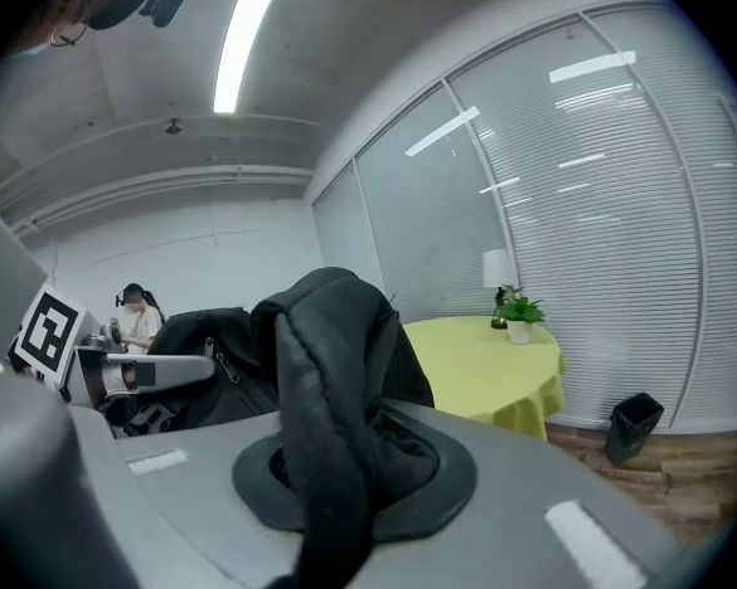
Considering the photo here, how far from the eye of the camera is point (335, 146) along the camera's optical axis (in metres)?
1.956

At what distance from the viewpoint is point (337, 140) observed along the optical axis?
75.03 inches

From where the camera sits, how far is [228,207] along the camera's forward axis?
2.179m

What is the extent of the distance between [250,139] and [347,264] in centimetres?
243.7

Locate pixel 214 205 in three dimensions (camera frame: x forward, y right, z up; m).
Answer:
(2.067, -2.129, 1.255)

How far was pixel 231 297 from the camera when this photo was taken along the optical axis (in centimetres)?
214.5

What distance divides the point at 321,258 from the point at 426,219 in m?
1.785

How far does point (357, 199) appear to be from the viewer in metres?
1.901

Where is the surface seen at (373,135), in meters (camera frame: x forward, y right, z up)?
(1.500, 0.060, 1.508)

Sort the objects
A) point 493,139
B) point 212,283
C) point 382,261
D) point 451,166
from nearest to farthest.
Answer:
point 493,139
point 451,166
point 382,261
point 212,283

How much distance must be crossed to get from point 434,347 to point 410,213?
3.575 ft

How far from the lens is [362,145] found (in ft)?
5.348

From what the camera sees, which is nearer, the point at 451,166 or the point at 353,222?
the point at 451,166

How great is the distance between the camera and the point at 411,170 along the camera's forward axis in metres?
1.355

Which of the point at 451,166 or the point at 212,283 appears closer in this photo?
the point at 451,166

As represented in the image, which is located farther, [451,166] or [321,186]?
[321,186]

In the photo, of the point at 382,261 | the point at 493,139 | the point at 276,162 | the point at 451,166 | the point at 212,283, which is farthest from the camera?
the point at 276,162

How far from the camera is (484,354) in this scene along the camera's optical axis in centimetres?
66.7

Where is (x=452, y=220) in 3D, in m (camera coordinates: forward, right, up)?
(1.214, 0.584, 0.509)

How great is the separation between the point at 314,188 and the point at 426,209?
1896mm

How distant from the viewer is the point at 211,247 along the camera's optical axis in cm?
203.1

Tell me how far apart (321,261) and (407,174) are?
1.776 meters

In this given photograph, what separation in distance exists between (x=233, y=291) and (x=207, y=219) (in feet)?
3.555
